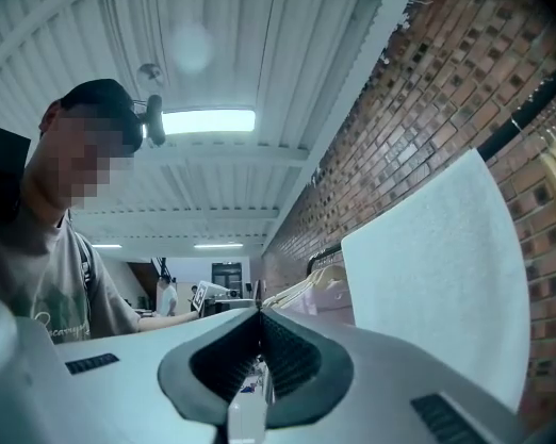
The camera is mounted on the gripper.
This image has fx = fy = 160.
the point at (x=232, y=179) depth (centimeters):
218
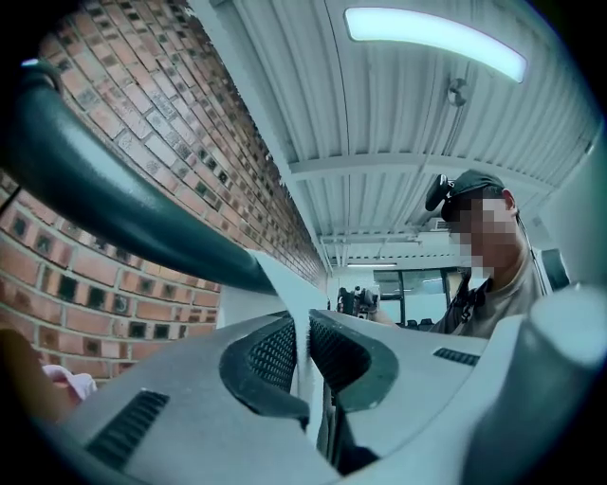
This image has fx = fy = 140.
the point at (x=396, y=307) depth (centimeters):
355
